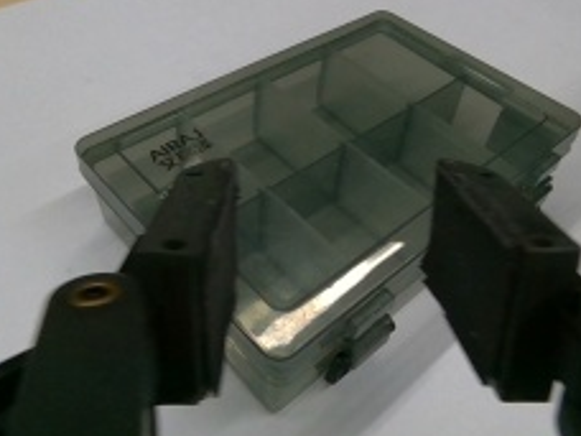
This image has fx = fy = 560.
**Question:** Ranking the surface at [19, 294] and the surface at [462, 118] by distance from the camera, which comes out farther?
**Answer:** The surface at [462, 118].

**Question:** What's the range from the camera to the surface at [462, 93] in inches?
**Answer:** 12.0 inches.

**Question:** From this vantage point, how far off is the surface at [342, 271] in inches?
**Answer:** 7.8 inches.

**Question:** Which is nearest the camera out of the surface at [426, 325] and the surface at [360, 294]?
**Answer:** The surface at [360, 294].

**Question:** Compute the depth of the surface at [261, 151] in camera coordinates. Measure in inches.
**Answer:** 11.9 inches.

